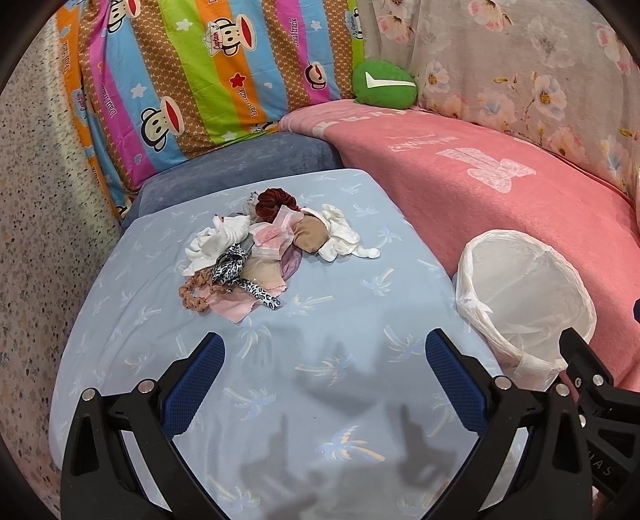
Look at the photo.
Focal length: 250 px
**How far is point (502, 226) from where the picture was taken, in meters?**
0.369 m.

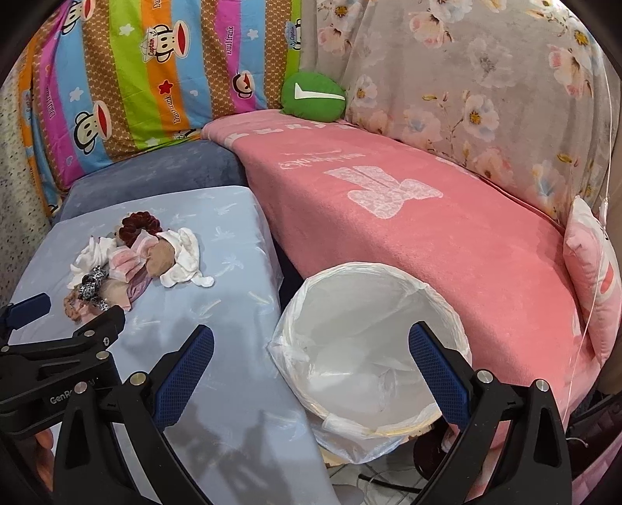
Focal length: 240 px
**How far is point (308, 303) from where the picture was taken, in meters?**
0.331 m.

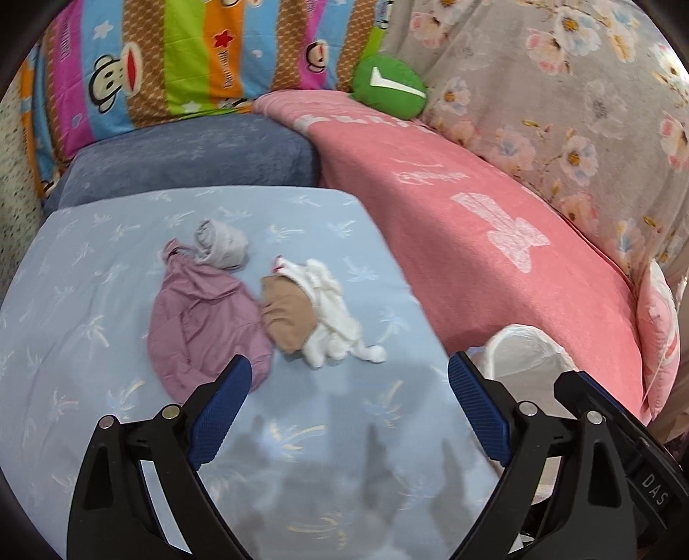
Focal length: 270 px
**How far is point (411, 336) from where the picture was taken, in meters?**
0.294 m.

